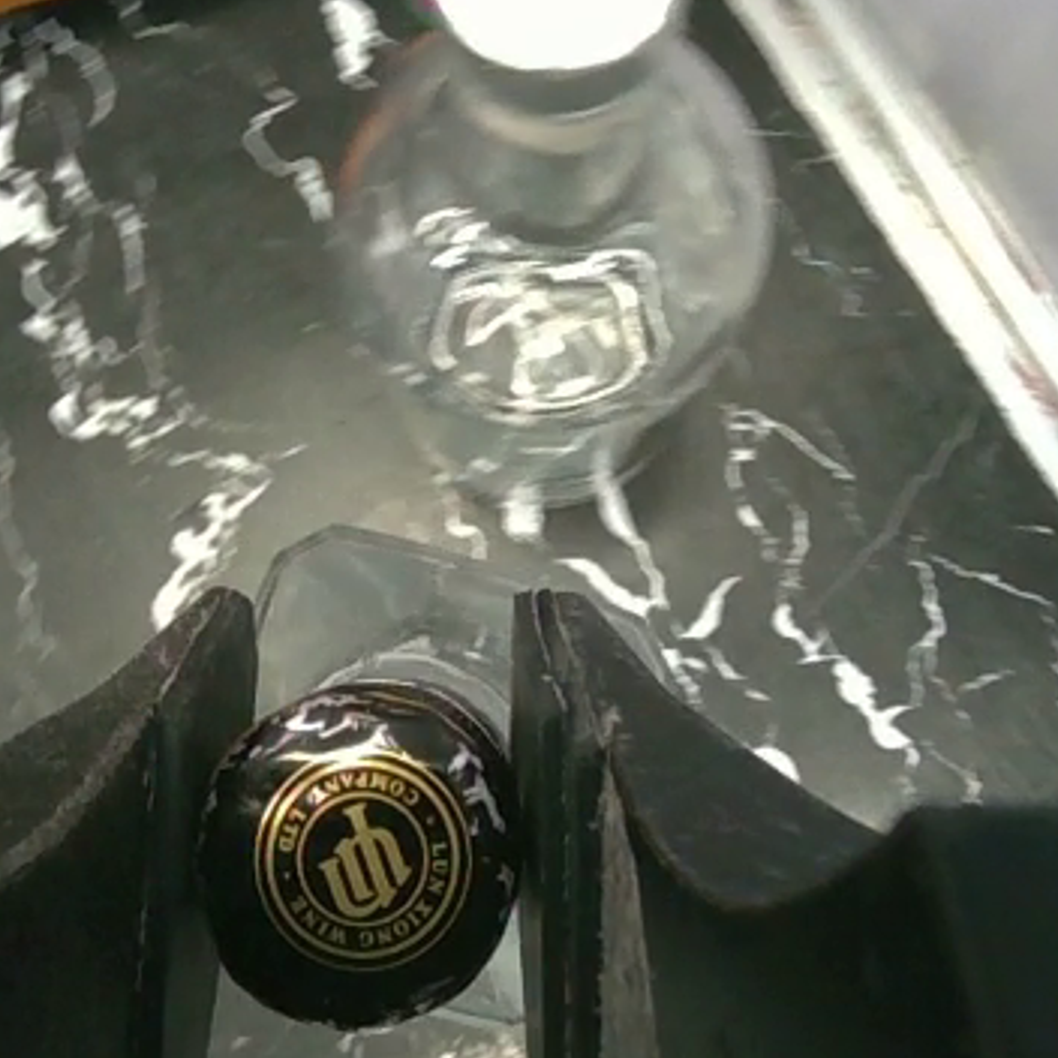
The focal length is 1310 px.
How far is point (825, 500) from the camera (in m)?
0.389
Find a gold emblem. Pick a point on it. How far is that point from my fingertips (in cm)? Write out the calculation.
Where the fingertips would meet: pixel (387, 619), depth: about 14.9 cm
Gold emblem: pixel (362, 852), depth: about 11.1 cm
Forward = object depth - fingertip depth = 11.1 - 14.9 = -3.8 cm
Right of the fingertips: about 0.0 cm
Down from the fingertips: about 1.5 cm
Distance = sqrt(forward^2 + right^2 + down^2) = sqrt((-3.8)^2 + 0.0^2 + 1.5^2) = 4.1 cm
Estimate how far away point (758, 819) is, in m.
0.080
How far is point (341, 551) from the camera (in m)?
0.392
